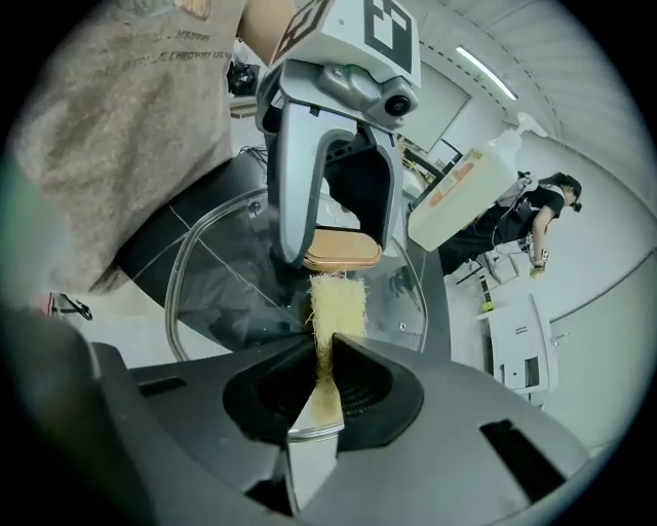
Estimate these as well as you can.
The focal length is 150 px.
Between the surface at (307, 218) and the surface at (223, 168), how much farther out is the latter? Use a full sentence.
The surface at (223, 168) is farther from the camera than the surface at (307, 218) by 5.6 in.
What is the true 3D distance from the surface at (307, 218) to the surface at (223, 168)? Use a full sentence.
The segment joining the surface at (307, 218) and the surface at (223, 168) has a length of 10.6 in.
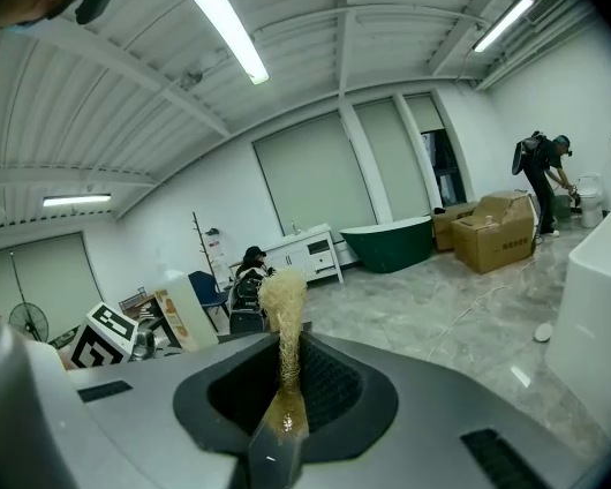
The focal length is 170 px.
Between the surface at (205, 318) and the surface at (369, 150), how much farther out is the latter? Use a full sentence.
The surface at (369, 150) is farther from the camera than the surface at (205, 318) by 86.8 in.
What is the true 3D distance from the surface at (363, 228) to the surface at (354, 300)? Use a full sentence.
The segment joining the surface at (363, 228) and the surface at (354, 300) has a length of 43.6 in.
